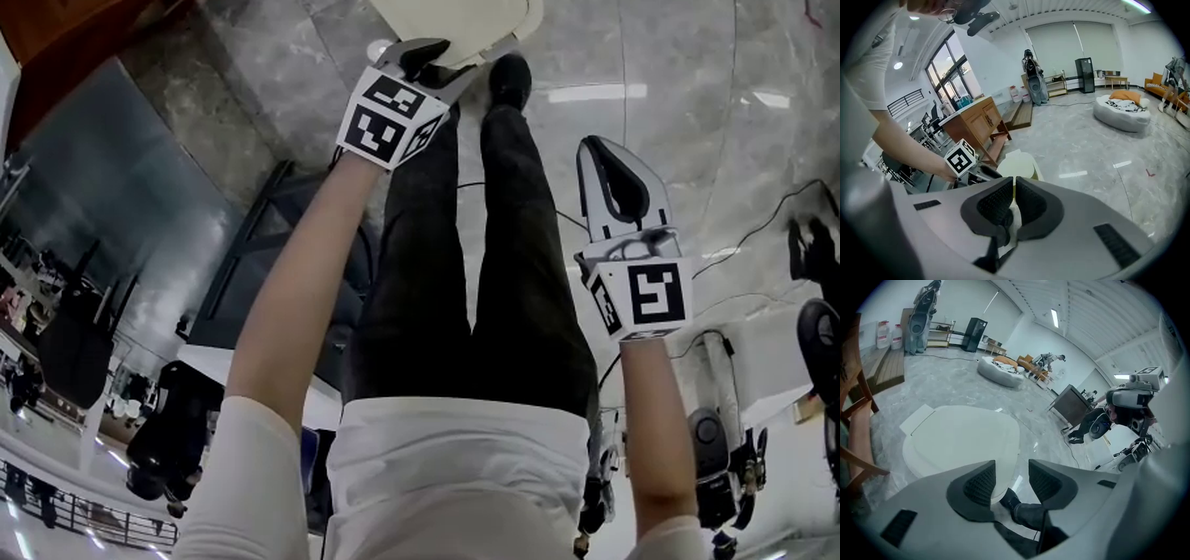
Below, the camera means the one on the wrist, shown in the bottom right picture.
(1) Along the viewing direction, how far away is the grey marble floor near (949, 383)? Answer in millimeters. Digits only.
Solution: 796
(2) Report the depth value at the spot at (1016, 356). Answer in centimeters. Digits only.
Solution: 408.0
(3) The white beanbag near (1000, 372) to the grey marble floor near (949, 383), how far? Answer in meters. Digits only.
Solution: 0.776
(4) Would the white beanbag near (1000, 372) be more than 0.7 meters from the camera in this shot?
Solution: yes
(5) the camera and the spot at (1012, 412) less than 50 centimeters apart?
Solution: no
